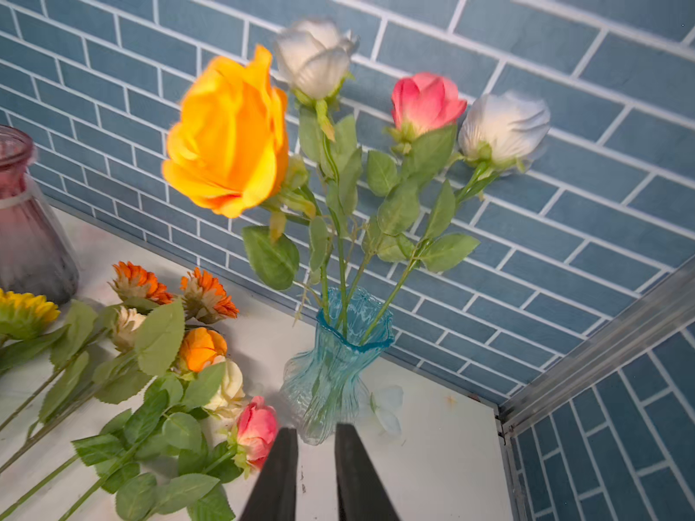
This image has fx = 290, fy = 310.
In the direction the gripper is pointing, how far off is the aqua-blue vase at (334, 375)?

171 mm along the approach axis.

What's the horizontal offset of the aqua-blue vase at (334, 375) from the tool tip in this view?

25 mm right, roughly.

